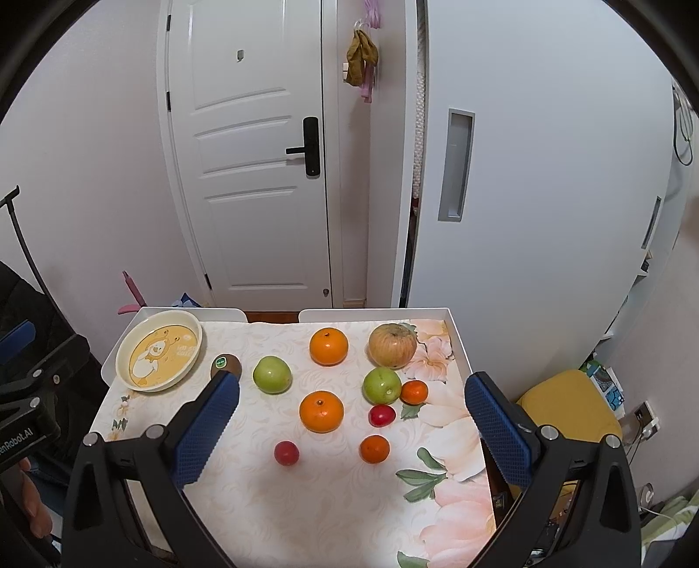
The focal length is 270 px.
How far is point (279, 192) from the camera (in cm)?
114.3
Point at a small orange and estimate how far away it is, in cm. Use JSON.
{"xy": [321, 411], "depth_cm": 30.4}
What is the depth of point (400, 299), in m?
0.551
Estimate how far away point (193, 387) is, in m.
0.362
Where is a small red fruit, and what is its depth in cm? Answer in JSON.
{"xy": [382, 415], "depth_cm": 31.8}
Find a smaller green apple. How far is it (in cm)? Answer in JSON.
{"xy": [273, 373], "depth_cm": 34.7}
